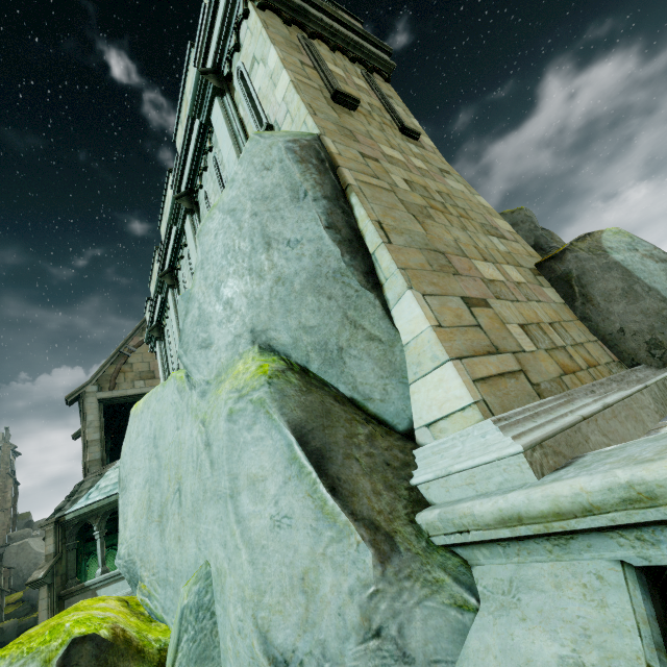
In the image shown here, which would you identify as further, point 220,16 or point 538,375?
point 220,16

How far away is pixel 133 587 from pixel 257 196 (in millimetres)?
4488

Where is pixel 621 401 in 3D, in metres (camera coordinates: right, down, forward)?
(2.37, 0.56, 2.75)

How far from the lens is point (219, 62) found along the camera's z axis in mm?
6844

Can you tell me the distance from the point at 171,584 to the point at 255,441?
1698mm

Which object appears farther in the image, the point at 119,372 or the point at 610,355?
the point at 119,372

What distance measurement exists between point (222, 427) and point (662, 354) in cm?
544

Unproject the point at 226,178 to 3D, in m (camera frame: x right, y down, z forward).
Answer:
(-2.28, -3.31, 7.13)

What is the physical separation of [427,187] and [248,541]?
494 cm

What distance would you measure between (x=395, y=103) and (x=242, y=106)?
10.7ft

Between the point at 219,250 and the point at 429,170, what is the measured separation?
3.93m

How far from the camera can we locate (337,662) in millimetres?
1690

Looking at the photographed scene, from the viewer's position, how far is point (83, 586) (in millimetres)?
12227

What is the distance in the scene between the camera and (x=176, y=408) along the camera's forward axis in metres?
3.63

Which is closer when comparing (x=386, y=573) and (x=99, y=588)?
(x=386, y=573)

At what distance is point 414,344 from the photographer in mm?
2758

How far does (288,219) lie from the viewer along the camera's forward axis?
11.3 ft

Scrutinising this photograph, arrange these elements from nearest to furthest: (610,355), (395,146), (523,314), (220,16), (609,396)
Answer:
(609,396) < (523,314) < (610,355) < (395,146) < (220,16)

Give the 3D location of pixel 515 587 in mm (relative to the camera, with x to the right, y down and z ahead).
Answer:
(860, 1200, 1577)

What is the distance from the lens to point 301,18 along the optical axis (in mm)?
6668

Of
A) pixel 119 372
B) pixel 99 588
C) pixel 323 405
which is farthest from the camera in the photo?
pixel 119 372

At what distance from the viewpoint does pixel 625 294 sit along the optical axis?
464cm

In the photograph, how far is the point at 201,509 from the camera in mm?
2732
